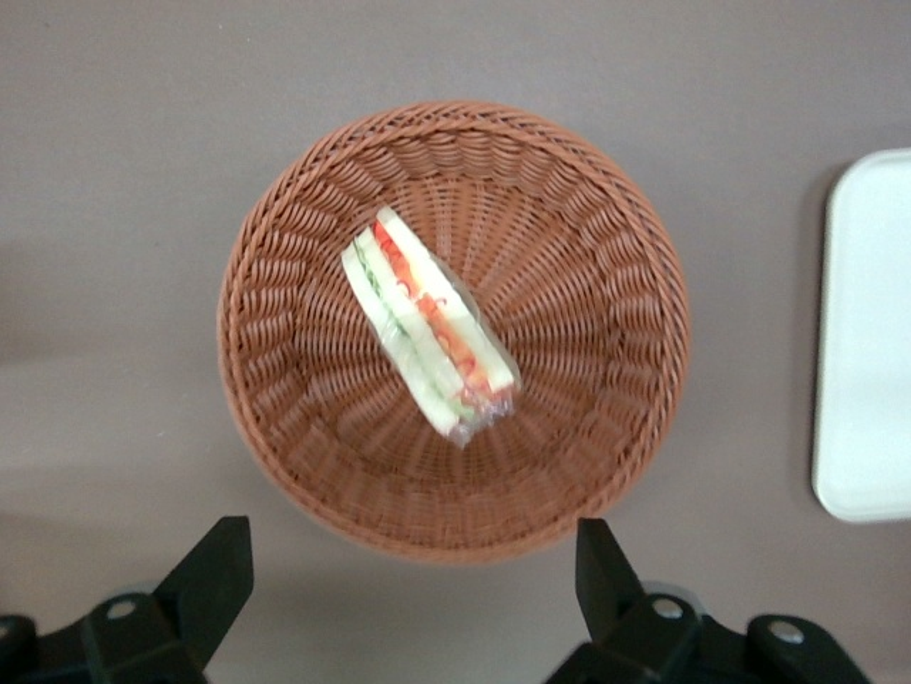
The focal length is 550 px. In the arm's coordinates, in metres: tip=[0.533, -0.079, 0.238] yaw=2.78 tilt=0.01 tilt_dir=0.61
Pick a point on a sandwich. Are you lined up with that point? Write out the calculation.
Sandwich: pixel (426, 325)
Spot straight below the gripper: (435, 415)
Error right in the picture ~ -0.005 m
Error up in the picture ~ 0.042 m
Picture right, in the arm's axes = (cos(yaw), sin(yaw)) = (cos(2.78), sin(2.78)) = (-0.935, 0.354)
Picture up, in the arm's axes = (-sin(yaw), cos(yaw)) = (-0.354, -0.935)
Move = error right * picture right + error up * picture up = -0.005 * (-0.935, 0.354) + 0.042 * (-0.354, -0.935) = (-0.010, -0.041) m
New position = tip + move = (0.533, -0.079) + (-0.010, -0.041) = (0.523, -0.120) m
Length of the move = sqrt((-0.010)**2 + (-0.041)**2) = 0.042 m
Lined up (within 0.02 m)? 0.042 >= 0.02, so no
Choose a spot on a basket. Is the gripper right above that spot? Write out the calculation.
Basket: pixel (285, 413)
Spot straight below the gripper: (435, 415)
Error right in the picture ~ -0.107 m
Error up in the picture ~ -0.028 m
Picture right, in the arm's axes = (cos(yaw), sin(yaw)) = (cos(2.78), sin(2.78)) = (-0.935, 0.354)
Picture up, in the arm's axes = (-sin(yaw), cos(yaw)) = (-0.354, -0.935)
Move = error right * picture right + error up * picture up = -0.107 * (-0.935, 0.354) + (-0.028) * (-0.354, -0.935) = (0.110, -0.012) m
New position = tip + move = (0.533, -0.079) + (0.110, -0.012) = (0.643, -0.091) m
Length of the move = sqrt(0.110**2 + (-0.012)**2) = 0.111 m
Lined up (within 0.02 m)? 0.111 >= 0.02, so no
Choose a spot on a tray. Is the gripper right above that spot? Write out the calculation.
Tray: pixel (864, 342)
Spot straight below the gripper: (435, 415)
Error right in the picture ~ 0.304 m
Error up in the picture ~ 0.012 m
Picture right, in the arm's axes = (cos(yaw), sin(yaw)) = (cos(2.78), sin(2.78)) = (-0.935, 0.354)
Picture up, in the arm's axes = (-sin(yaw), cos(yaw)) = (-0.354, -0.935)
Move = error right * picture right + error up * picture up = 0.304 * (-0.935, 0.354) + 0.012 * (-0.354, -0.935) = (-0.288, 0.096) m
New position = tip + move = (0.533, -0.079) + (-0.288, 0.096) = (0.245, 0.017) m
Length of the move = sqrt((-0.288)**2 + 0.096**2) = 0.304 m
Lined up (within 0.02 m)? 0.304 >= 0.02, so no
